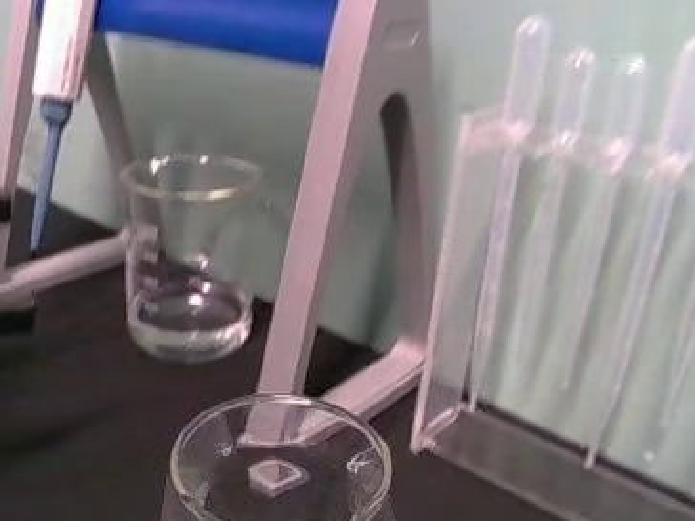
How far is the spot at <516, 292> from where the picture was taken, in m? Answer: 0.45 metres
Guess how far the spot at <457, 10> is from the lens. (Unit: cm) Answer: 43 centimetres
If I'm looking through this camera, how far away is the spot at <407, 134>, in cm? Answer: 40 centimetres
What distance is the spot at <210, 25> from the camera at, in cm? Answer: 40 centimetres
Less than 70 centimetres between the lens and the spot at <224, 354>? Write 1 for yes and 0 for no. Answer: 1
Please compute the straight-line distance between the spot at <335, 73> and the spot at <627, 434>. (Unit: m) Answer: 0.25 metres
